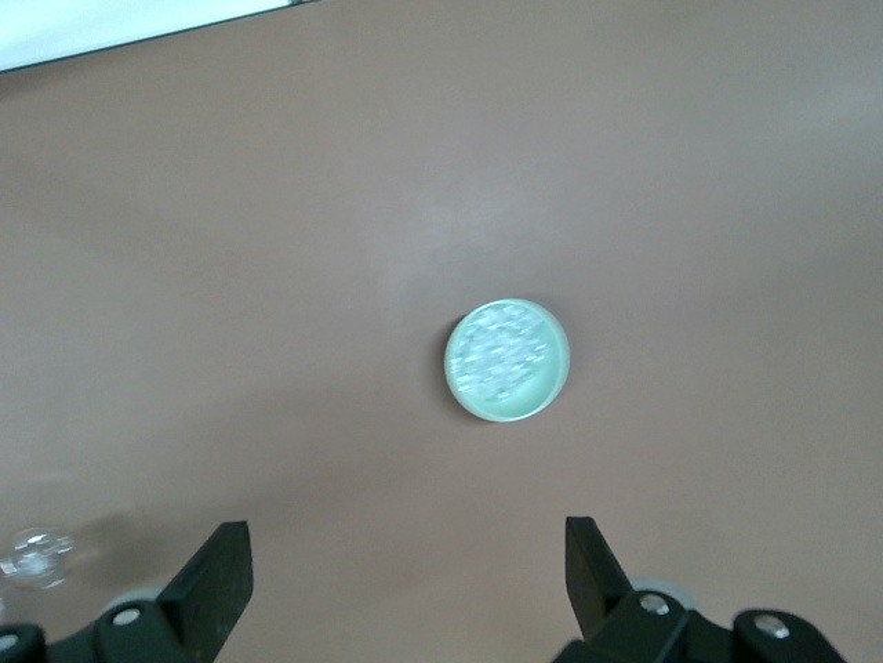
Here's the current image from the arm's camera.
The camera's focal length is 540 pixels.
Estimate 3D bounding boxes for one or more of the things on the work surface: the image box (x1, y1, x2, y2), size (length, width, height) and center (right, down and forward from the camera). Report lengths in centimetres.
mint green bowl: [444, 298, 570, 423]; [13.5, 13.5, 4.7]; [7.2, 3.3, 62.3] cm

